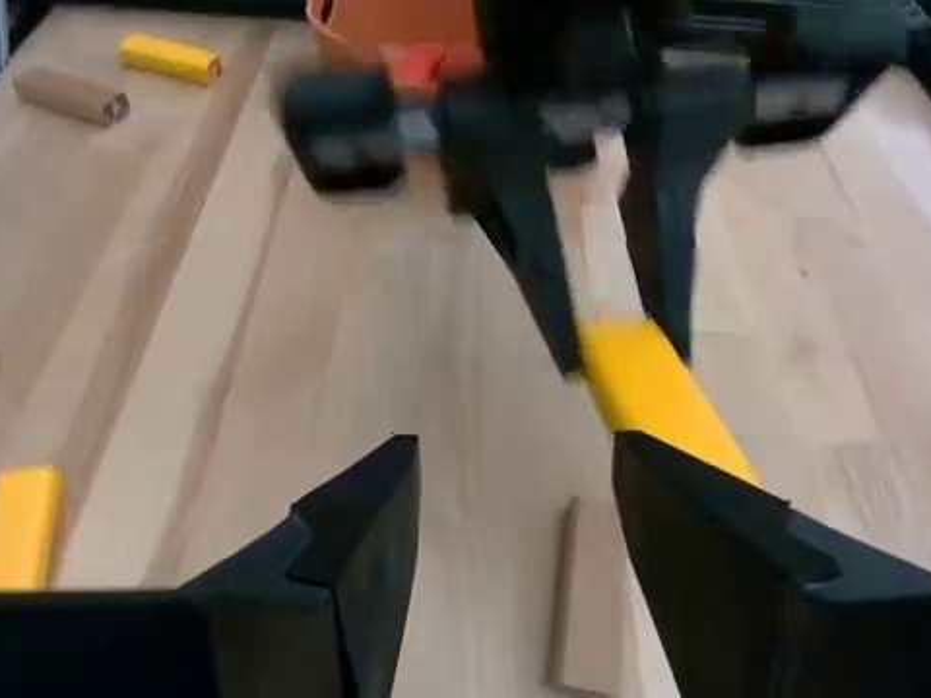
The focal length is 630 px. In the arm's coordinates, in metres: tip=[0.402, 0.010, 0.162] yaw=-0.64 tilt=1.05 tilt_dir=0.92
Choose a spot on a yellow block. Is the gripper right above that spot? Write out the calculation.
Yellow block: at (22, 512)
Going straight down, the gripper lands at: (472, 680)
Offset right in the picture ≈ -0.182 m
Offset up in the picture ≈ 0.054 m
Picture right, in the arm's axes = (cos(yaw), sin(yaw)) = (cos(-0.64), sin(-0.64)) = (0.802, -0.597)
Picture up, in the arm's axes = (-sin(yaw), cos(yaw)) = (0.597, 0.802)
Move = offset right × picture right + offset up × picture up = -0.182 × (0.802, -0.597) + 0.054 × (0.597, 0.802) = (-0.114, 0.152) m
Target = tip + move = (0.402, 0.010) + (-0.114, 0.152) = (0.288, 0.162) m
Length of the move = √((-0.114)² + 0.152²) = 0.190 m
Lined up (within 0.02 m)? 0.190 ≥ 0.02, so no
